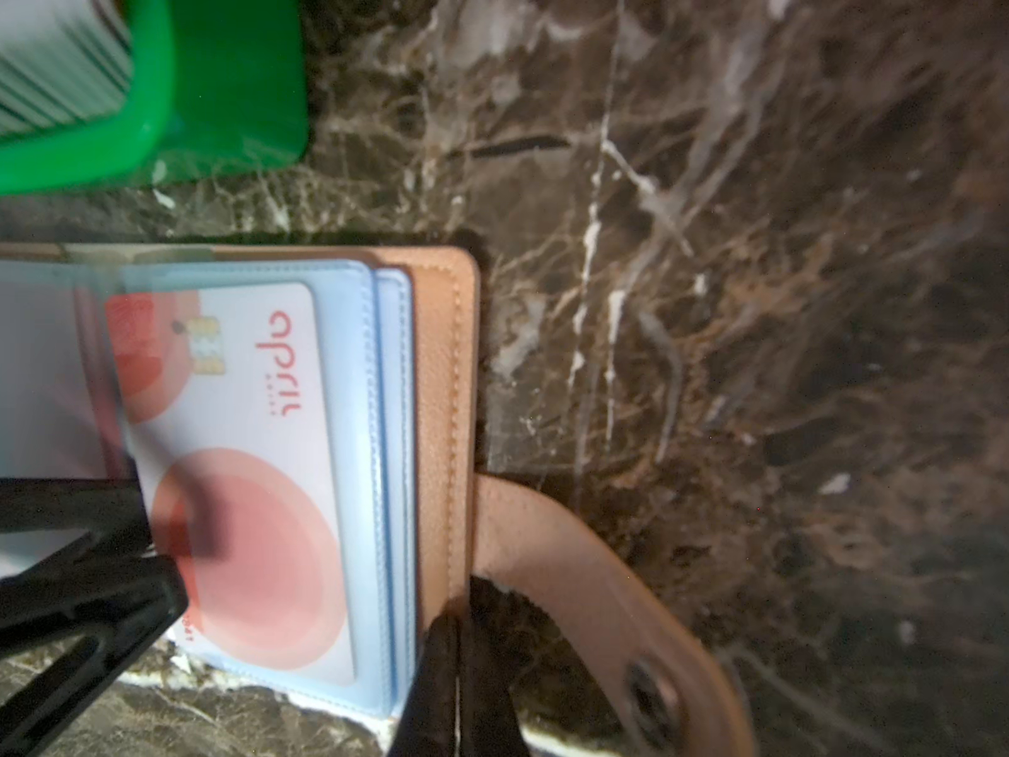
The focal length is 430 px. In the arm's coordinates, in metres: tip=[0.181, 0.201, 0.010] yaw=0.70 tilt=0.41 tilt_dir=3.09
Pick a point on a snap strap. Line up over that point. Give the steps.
Snap strap: pixel (573, 575)
Spot straight below the gripper: (458, 624)
Offset right in the picture ≈ 0.024 m
Offset up in the picture ≈ 0.021 m
Picture right, in the arm's axes = (cos(yaw), sin(yaw)) = (cos(0.70), sin(0.70)) = (0.765, 0.644)
Picture up, in the arm's axes = (-sin(yaw), cos(yaw)) = (-0.644, 0.765)
Move = offset right × picture right + offset up × picture up = 0.024 × (0.765, 0.644) + 0.021 × (-0.644, 0.765) = (0.005, 0.032) m
New position = tip + move = (0.181, 0.201) + (0.005, 0.032) = (0.186, 0.233) m
Length of the move = √(0.005² + 0.032²) = 0.032 m
Lined up before the move (within 0.02 m)? 0.032 ≥ 0.02, so no
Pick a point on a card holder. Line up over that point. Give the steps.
Card holder: pixel (444, 392)
Spot straight below the gripper: (458, 624)
Offset right in the picture ≈ -0.001 m
Offset up in the picture ≈ 0.052 m
Picture right, in the arm's axes = (cos(yaw), sin(yaw)) = (cos(0.70), sin(0.70)) = (0.765, 0.644)
Picture up, in the arm's axes = (-sin(yaw), cos(yaw)) = (-0.644, 0.765)
Move = offset right × picture right + offset up × picture up = -0.001 × (0.765, 0.644) + 0.052 × (-0.644, 0.765) = (-0.034, 0.039) m
New position = tip + move = (0.181, 0.201) + (-0.034, 0.039) = (0.147, 0.240) m
Length of the move = √((-0.034)² + 0.039²) = 0.052 m
Lined up before the move (within 0.02 m)? 0.052 ≥ 0.02, so no
